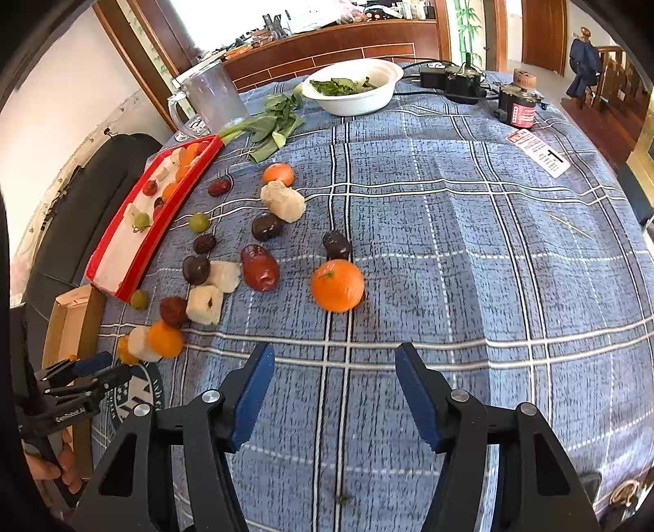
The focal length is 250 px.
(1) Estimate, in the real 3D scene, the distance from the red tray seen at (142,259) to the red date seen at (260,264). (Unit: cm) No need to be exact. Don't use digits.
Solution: twenty centimetres
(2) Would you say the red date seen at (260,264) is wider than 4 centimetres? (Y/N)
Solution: N
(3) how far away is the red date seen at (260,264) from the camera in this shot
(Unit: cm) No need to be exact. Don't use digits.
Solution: nineteen centimetres
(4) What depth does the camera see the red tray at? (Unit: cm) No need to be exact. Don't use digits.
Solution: twenty-five centimetres
